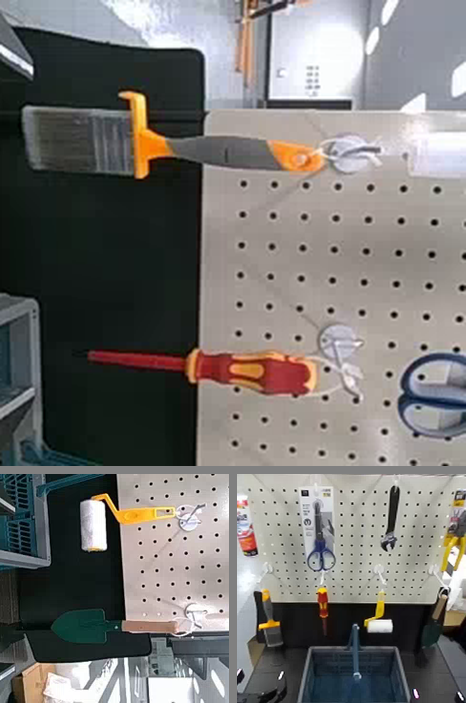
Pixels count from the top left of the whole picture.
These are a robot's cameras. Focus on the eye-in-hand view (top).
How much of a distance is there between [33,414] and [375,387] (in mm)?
302

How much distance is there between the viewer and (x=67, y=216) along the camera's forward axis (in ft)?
1.447

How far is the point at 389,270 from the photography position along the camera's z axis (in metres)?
0.384

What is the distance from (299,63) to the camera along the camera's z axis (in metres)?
4.169

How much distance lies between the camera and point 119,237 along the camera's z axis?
1.421 feet

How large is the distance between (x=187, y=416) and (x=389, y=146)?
13.29 inches

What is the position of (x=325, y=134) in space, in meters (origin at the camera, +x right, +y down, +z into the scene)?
(0.083, -0.089, 0.380)

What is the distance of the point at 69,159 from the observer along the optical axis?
1.102 feet

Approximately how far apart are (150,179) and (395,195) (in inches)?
9.21

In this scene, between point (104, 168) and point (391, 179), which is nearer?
point (104, 168)

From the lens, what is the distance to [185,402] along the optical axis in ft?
1.452

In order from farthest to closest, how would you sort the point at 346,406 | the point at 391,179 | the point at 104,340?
the point at 104,340 > the point at 346,406 > the point at 391,179

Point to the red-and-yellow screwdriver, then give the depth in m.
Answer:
[222, 366], 0.325 m

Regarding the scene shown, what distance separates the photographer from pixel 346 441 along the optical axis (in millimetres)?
407

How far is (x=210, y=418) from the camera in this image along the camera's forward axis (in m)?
0.426

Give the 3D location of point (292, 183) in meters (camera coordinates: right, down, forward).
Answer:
(0.055, -0.046, 0.390)

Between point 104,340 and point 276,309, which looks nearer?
point 276,309

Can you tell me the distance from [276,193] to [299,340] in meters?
0.144
